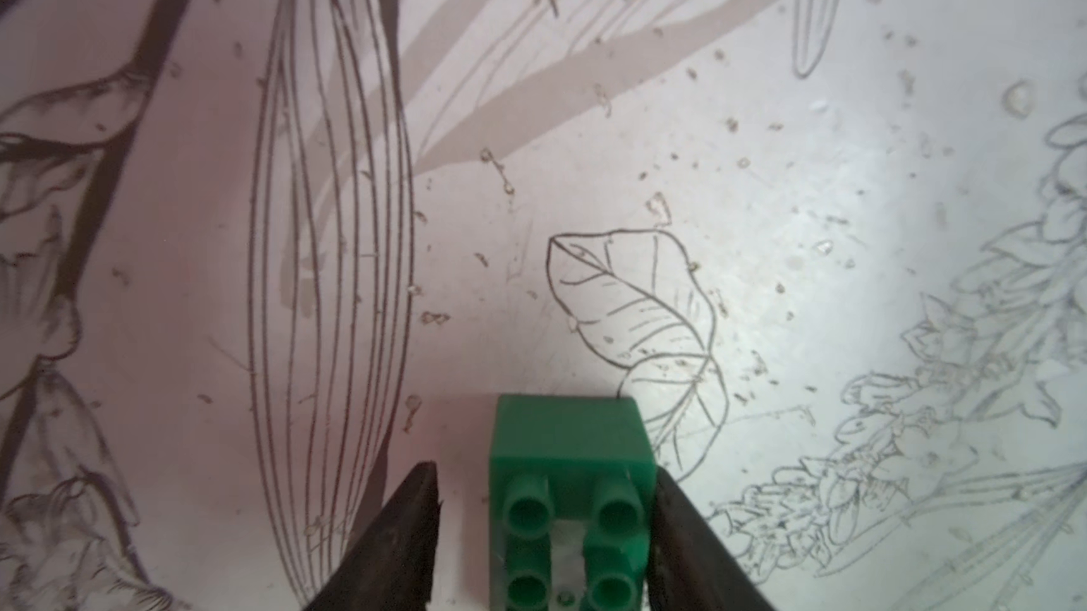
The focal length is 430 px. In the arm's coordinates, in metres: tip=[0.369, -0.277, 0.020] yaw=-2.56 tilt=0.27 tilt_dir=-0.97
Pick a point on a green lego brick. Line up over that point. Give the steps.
Green lego brick: pixel (572, 460)
Going straight down, the gripper lands at: (543, 489)
Gap right in the image ~ 0.005 m
Gap up in the image ~ 0.016 m
Image right, in the arm's axes = (cos(yaw), sin(yaw)) = (cos(-2.56), sin(-2.56)) = (-0.836, -0.549)
Image up, in the arm's axes = (-sin(yaw), cos(yaw)) = (0.549, -0.836)
Move = gap right * image right + gap up * image up = 0.005 * (-0.836, -0.549) + 0.016 * (0.549, -0.836) = (0.005, -0.016) m
Target = tip + move = (0.369, -0.277) + (0.005, -0.016) = (0.374, -0.293) m
Distance to move = sqrt(0.005**2 + (-0.016)**2) = 0.017 m
Lined up to begin with (within 0.02 m)? 0.017 < 0.02, so yes
